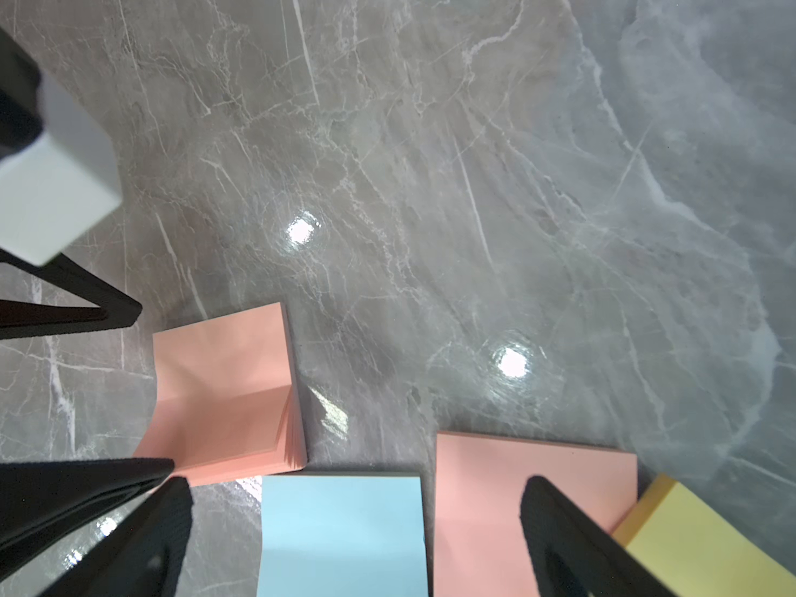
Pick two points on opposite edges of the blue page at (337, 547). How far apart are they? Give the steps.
True span ≈ 7.6 cm
Edges: (262, 547), (424, 547)
Span in the image = 424 - 262 = 162 px
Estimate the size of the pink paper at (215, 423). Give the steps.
True span ≈ 7.7 cm
Edges: (200, 322), (224, 480)
Span in the image = √((224 - 200)² + (480 - 322)²) = 160 px
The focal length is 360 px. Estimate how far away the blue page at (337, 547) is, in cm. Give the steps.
Distance from the camera = focal length · true span / span in the image = 360 · 7.6 / 162 = 16.9 cm
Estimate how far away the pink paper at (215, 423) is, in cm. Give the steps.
Distance from the camera = focal length · true span / span in the image = 360 · 7.7 / 160 = 17.3 cm
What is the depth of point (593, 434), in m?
0.16
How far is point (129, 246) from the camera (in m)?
0.22
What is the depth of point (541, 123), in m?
0.18
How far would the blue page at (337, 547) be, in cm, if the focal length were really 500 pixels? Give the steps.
Distance from the camera = focal length · true span / span in the image = 500 · 7.6 / 162 = 23.5 cm
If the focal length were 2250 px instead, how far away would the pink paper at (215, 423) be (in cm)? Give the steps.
Distance from the camera = focal length · true span / span in the image = 2250 · 7.7 / 160 = 108.3 cm
